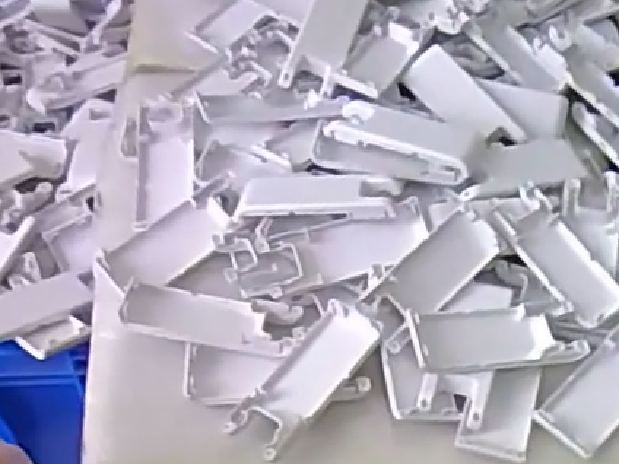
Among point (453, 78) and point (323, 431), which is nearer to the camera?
point (323, 431)

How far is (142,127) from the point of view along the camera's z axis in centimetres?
60.1

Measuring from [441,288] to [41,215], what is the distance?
0.31 m

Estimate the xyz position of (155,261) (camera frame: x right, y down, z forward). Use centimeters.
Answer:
(-9.4, 1.9, 53.5)

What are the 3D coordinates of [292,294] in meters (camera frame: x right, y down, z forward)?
(-0.010, 0.038, 0.520)

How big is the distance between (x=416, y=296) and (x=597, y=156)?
20.6 centimetres

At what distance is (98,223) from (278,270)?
164 millimetres

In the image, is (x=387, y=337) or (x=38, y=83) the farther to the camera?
(x=38, y=83)

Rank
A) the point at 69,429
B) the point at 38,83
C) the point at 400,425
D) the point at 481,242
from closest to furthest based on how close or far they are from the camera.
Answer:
the point at 400,425
the point at 481,242
the point at 69,429
the point at 38,83

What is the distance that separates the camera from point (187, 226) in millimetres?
552

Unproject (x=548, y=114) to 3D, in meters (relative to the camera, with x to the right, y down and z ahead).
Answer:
(0.177, -0.087, 0.630)

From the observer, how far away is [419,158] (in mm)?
555

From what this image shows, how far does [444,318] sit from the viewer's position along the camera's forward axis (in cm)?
49.1

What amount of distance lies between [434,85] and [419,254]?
0.554ft

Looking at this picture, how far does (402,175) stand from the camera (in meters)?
0.56

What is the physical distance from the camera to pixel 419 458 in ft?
1.49

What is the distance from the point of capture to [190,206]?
0.56 metres

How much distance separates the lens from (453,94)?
0.63 m

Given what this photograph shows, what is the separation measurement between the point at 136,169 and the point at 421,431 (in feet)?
0.92

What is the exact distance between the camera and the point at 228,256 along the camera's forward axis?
547mm

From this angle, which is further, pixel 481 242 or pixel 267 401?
pixel 481 242

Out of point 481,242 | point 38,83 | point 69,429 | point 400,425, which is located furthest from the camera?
point 38,83

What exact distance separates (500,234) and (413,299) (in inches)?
2.88
